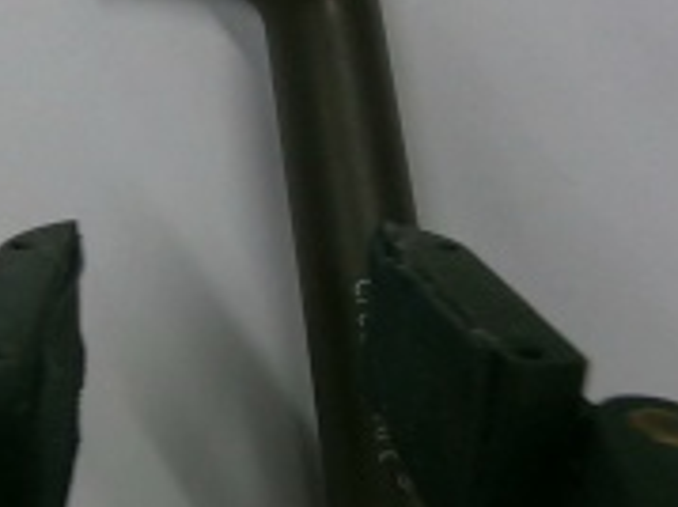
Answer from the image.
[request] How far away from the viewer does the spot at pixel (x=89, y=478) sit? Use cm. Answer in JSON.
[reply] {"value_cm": 12.5}
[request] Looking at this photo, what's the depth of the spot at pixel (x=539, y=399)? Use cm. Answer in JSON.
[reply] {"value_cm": 7.4}
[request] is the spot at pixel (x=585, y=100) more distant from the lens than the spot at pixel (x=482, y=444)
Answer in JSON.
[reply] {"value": true}
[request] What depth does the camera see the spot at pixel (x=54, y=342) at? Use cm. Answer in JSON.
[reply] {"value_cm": 7.6}
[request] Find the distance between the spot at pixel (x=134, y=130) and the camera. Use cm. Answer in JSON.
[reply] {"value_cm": 13.5}
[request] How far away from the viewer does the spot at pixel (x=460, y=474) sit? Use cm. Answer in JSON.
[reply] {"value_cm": 7.8}
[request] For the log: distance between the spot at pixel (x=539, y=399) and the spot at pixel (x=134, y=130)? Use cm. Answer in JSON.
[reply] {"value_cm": 8.6}
